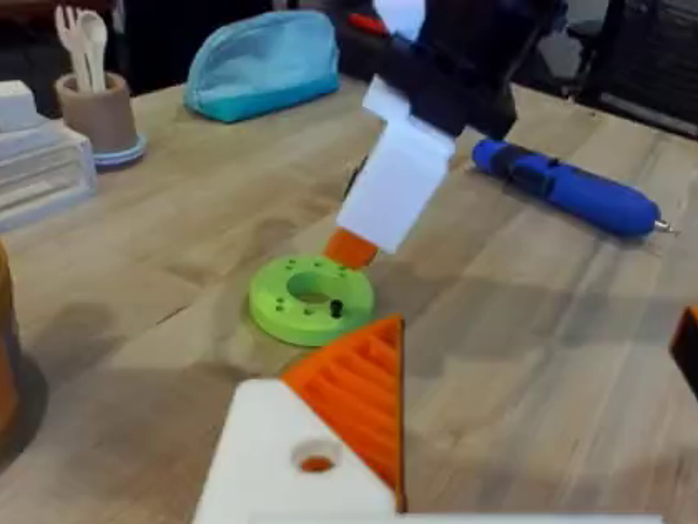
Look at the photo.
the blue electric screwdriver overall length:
8.6in
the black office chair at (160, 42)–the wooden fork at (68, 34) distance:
82.2in
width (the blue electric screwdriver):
1.6in
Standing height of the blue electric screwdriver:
1.5in
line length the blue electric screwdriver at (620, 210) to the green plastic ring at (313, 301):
12.6in
